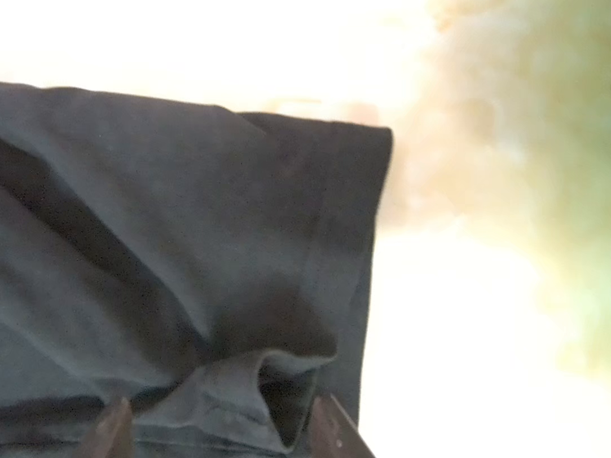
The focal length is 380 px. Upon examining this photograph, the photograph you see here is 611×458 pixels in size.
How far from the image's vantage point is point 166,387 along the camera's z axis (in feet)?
0.48

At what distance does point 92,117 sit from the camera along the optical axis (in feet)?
0.44

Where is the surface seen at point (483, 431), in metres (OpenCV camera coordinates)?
(0.074, 0.082, 0.196)

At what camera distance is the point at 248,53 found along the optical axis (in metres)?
0.16

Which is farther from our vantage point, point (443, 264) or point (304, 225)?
point (443, 264)

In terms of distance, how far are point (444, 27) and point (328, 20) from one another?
1.87 inches

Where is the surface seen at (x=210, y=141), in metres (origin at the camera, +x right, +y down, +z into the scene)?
(-0.038, -0.032, 0.144)

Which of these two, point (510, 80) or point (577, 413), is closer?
point (510, 80)

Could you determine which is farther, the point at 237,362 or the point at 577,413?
the point at 577,413

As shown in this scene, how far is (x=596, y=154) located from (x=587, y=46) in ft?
0.14

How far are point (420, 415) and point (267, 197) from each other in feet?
0.38

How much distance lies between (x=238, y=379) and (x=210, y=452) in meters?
0.05

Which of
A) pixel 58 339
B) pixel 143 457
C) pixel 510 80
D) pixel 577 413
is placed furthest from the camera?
pixel 577 413

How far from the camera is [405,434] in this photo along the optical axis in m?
0.19

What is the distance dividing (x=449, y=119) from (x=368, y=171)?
4.2cm

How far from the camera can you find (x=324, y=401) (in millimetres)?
96

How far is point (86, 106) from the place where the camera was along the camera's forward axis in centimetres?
13.3

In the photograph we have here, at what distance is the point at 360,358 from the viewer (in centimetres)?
17.7

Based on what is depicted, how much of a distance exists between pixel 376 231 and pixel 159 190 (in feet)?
0.31

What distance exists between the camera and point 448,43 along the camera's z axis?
171 millimetres

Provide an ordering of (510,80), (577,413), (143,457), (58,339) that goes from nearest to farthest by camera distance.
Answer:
(58,339)
(143,457)
(510,80)
(577,413)

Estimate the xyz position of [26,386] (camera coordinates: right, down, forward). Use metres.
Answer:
(-0.123, 0.066, 0.150)

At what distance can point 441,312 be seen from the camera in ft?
0.61
